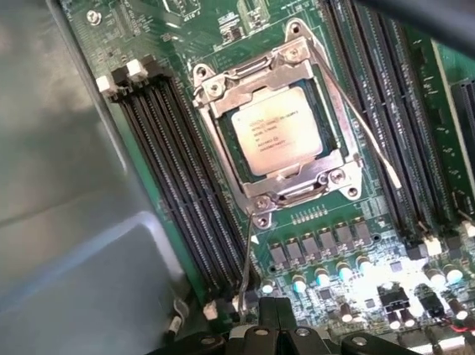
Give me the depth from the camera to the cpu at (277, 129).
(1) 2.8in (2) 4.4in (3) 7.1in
3

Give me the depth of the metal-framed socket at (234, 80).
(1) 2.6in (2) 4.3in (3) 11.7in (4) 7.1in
4

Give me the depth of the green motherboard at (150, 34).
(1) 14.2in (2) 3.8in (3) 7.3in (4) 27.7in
3

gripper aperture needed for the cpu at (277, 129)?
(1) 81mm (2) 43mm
2

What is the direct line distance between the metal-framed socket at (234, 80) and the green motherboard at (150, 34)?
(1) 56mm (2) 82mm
1

